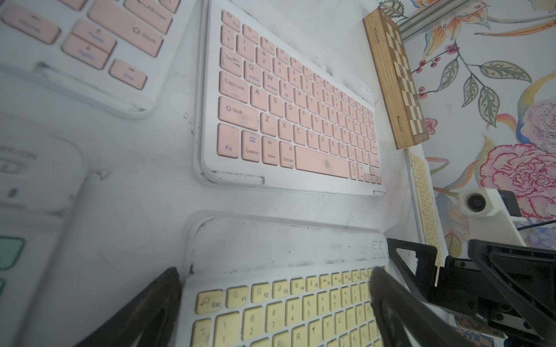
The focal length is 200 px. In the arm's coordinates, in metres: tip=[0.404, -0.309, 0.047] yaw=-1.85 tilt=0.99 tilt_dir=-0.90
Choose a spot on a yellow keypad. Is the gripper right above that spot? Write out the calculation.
Yellow keypad: pixel (209, 299)
Going straight down, the gripper lands at: (247, 271)
Gap right in the picture ≈ -0.022 m
Gap up in the picture ≈ -0.009 m
Picture right, in the arm's axes = (cos(yaw), sin(yaw)) = (cos(-1.85), sin(-1.85)) = (-0.276, -0.961)
Picture up, in the arm's axes = (-sin(yaw), cos(yaw)) = (0.961, -0.276)
Move = gap right × picture right + gap up × picture up = -0.022 × (-0.276, -0.961) + (-0.009) × (0.961, -0.276) = (-0.003, 0.024) m
Target = tip + move = (0.404, -0.309) + (-0.003, 0.024) = (0.401, -0.285) m
Length of the move = √((-0.003)² + 0.024²) = 0.024 m
Lined up (within 0.02 m)? 0.024 ≥ 0.02, so no
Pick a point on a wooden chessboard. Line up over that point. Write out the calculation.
Wooden chessboard: pixel (383, 30)
Going straight down, the gripper lands at: (247, 271)
Gap right in the picture ≈ 0.253 m
Gap up in the picture ≈ 0.338 m
Picture right, in the arm's axes = (cos(yaw), sin(yaw)) = (cos(-1.85), sin(-1.85)) = (-0.276, -0.961)
Picture up, in the arm's axes = (-sin(yaw), cos(yaw)) = (0.961, -0.276)
Move = gap right × picture right + gap up × picture up = 0.253 × (-0.276, -0.961) + 0.338 × (0.961, -0.276) = (0.255, -0.336) m
Target = tip + move = (0.404, -0.309) + (0.255, -0.336) = (0.659, -0.645) m
Length of the move = √(0.255² + (-0.336)²) = 0.422 m
Lined up to begin with (within 0.02 m)? 0.422 ≥ 0.02, so no
